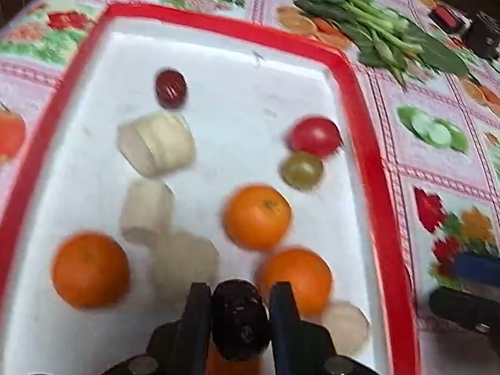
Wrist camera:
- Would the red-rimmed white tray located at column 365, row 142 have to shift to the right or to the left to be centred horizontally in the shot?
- Left.
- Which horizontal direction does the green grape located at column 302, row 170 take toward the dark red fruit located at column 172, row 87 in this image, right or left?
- Left.
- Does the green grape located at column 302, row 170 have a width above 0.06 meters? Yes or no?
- No.
